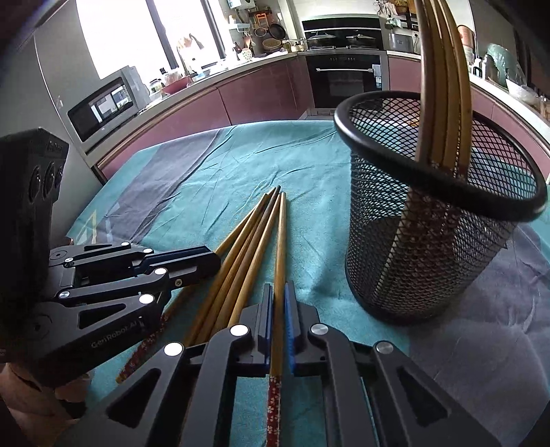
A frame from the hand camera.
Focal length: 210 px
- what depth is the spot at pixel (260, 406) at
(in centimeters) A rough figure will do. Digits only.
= 8
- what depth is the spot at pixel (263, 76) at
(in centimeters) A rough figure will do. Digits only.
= 117
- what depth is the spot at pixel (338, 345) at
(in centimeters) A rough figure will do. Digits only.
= 7
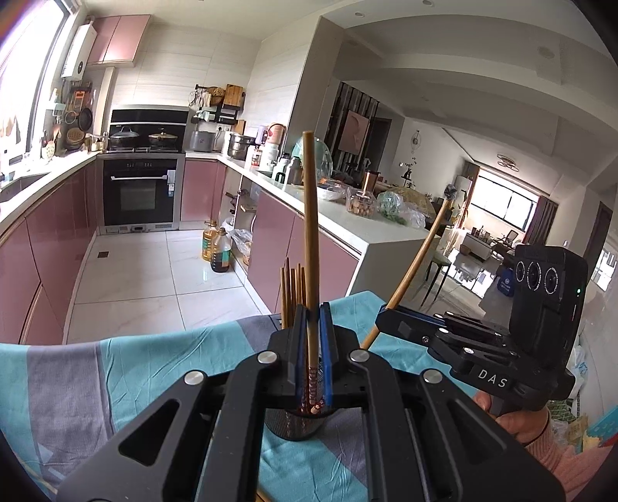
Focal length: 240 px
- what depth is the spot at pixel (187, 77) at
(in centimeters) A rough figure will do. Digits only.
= 177
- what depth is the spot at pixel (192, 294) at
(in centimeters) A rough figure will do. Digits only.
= 142
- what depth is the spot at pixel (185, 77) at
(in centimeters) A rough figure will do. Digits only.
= 175
